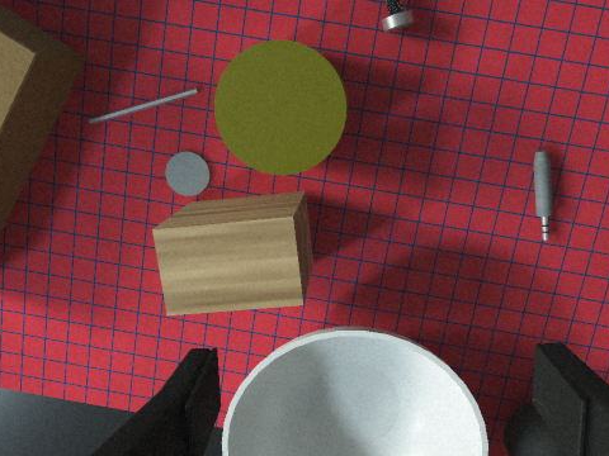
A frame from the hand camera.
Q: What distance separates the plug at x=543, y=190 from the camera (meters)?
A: Its depth is about 0.310 m.
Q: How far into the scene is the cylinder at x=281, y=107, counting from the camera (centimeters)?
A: About 26.6 cm from the camera.
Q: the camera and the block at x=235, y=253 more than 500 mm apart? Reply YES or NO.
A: NO
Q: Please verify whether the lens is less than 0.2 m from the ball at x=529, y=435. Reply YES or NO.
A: NO
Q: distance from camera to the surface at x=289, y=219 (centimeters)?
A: 26.6 cm or so.
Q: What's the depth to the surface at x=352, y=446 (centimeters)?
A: The surface at x=352, y=446 sits about 35.8 cm away.
